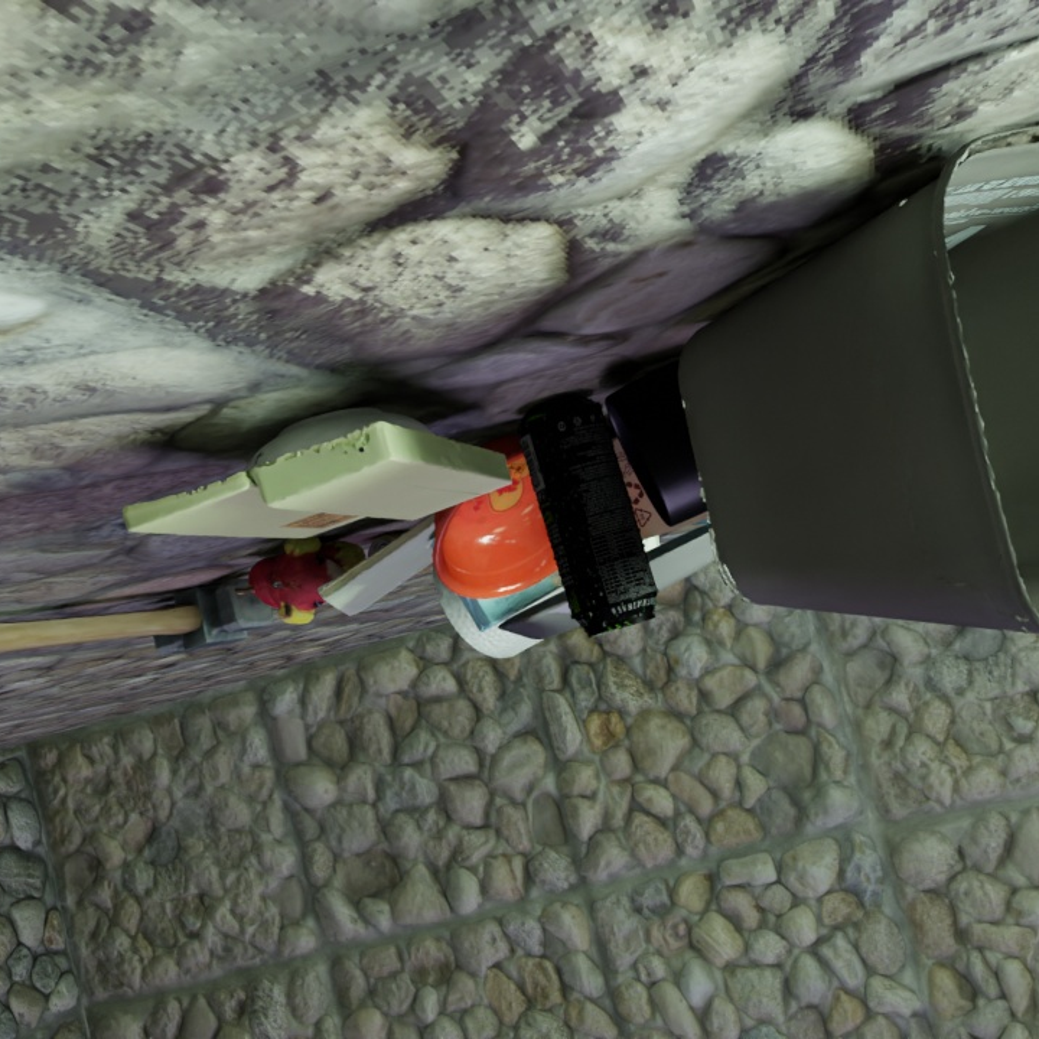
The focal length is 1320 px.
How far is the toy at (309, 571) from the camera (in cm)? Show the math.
Opposite edges: (345, 541), (279, 619)
Physical size ≈ 8.2 cm
Size in the image = √((345 - 279)² + (619 - 541)²) = 102 px
Depth = focal length × physical size / size in the image = 1320 × 8.2 / 102 = 106.1 cm
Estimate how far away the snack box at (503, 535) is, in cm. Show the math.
Opposite edges: (498, 444), (545, 599)
Physical size ≈ 11.5 cm
Size in the image = √((545 - 498)² + (599 - 444)²) = 162 px
Depth = focal length × physical size / size in the image = 1320 × 11.5 / 162 = 93.7 cm
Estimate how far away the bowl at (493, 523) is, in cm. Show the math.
Opposite edges: (497, 442), (539, 583)
Physical size ≈ 9.6 cm
Size in the image = √((539 - 497)² + (583 - 442)²) = 147 px
Depth = focal length × physical size / size in the image = 1320 × 9.6 / 147 = 86.2 cm
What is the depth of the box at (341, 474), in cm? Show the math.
Opposite edges: (123, 515), (505, 457)
Physical size ≈ 19.4 cm
Size in the image = √((505 - 123)² + (515 - 457)²) = 386 px
Depth = focal length × physical size / size in the image = 1320 × 19.4 / 386 = 66.3 cm
